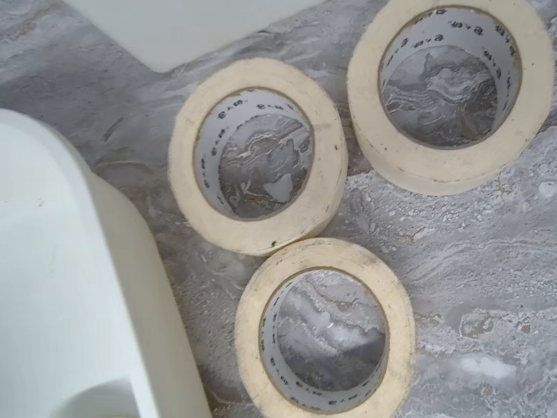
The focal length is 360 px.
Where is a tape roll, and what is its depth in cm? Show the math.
Pixel: (463, 11)
Opposite edges: (371, 22), (526, 144)
Span in pixels = sqrt((526 - 371)^2 + (144 - 22)^2) = 197 px
Real span ≈ 11.6 cm
Distance from the camera = focal length * real span / span in pixels = 360 * 11.6 / 197 = 21.2 cm
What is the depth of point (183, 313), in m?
0.268
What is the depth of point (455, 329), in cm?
23.8
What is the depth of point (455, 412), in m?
0.236
